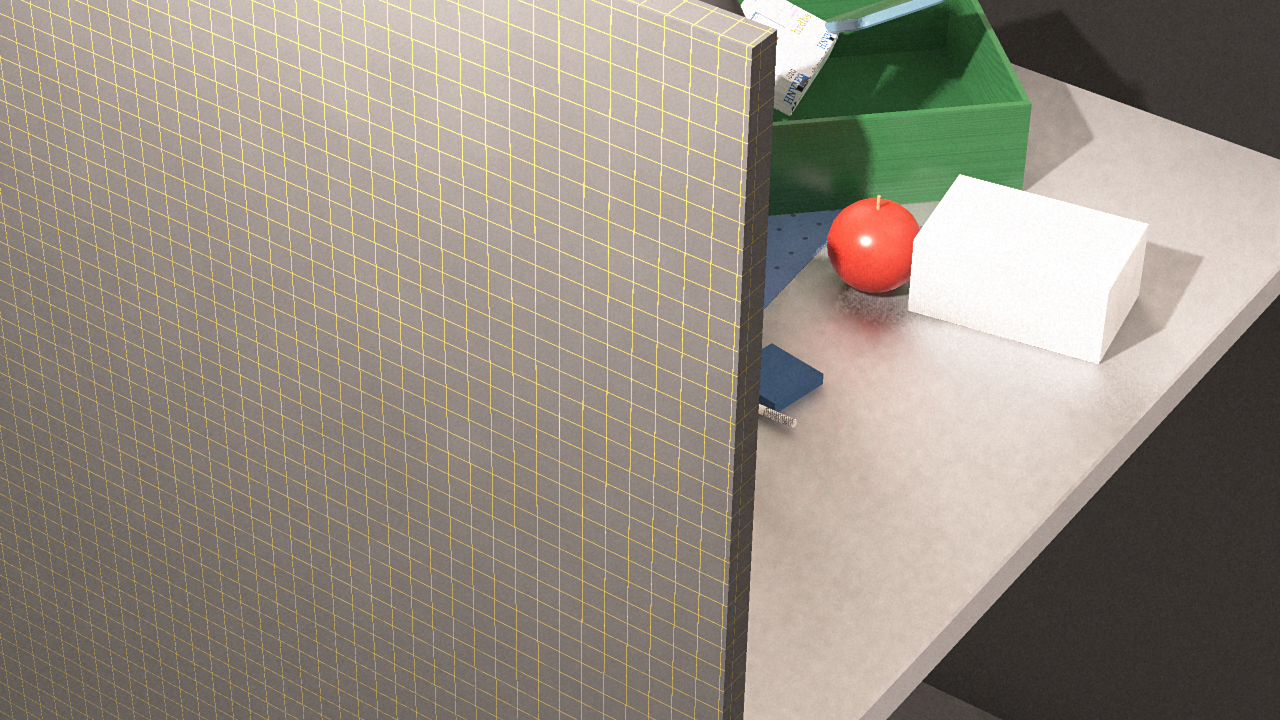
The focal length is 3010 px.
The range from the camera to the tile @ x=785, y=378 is 2.0 m.
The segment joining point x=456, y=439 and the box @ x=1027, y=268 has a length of 0.6 m.
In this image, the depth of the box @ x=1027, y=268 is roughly 2.0 m.
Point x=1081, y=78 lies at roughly 2.5 m from the camera.
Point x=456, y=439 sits 1.5 m from the camera.
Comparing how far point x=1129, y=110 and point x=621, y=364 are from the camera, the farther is point x=1129, y=110.
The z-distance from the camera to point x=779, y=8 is 2.2 m.
